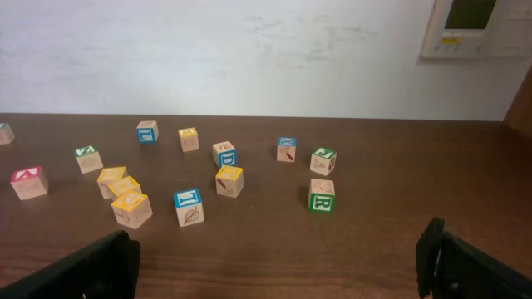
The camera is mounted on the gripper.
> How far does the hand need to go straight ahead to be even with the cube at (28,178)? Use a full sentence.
Only counting the approach direction, the cube at (28,178) is forward of the fingertip plane by 23.4 cm.
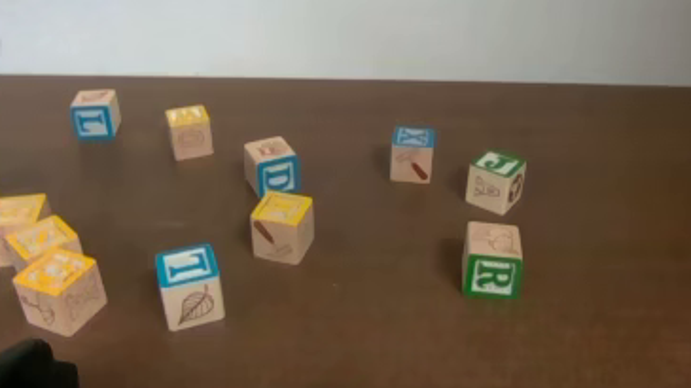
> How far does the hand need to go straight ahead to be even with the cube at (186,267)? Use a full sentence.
Only counting the approach direction, the cube at (186,267) is forward of the fingertip plane by 19.7 cm.
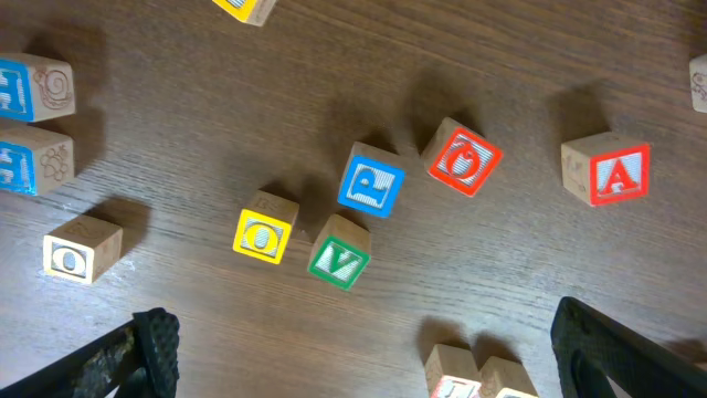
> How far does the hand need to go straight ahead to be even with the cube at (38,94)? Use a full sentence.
Only counting the approach direction, the cube at (38,94) is forward of the fingertip plane by 12.5 cm.
